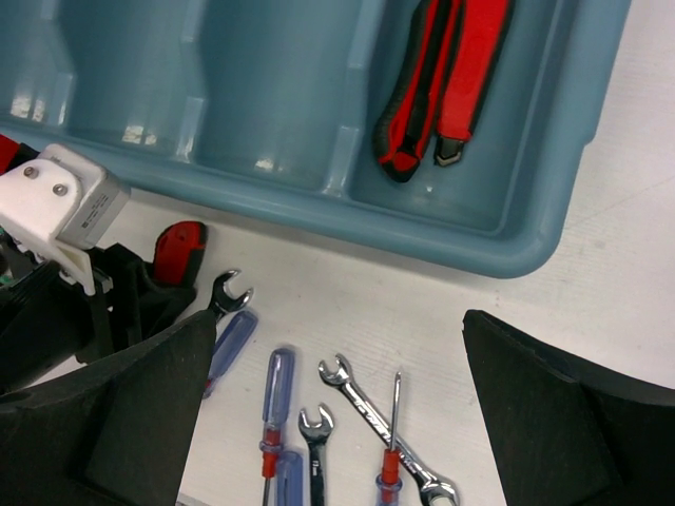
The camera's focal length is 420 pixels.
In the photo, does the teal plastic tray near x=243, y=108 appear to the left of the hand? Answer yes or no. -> yes
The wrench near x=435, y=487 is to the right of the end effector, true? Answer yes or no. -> yes
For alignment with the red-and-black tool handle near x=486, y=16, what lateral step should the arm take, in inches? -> 4.0 in to the right to line up with the red-and-black tool handle near x=486, y=16.
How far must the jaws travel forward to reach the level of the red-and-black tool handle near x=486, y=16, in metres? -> About 0.227 m.
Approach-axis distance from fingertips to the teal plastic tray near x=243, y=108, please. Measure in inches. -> Still 8.8 in.
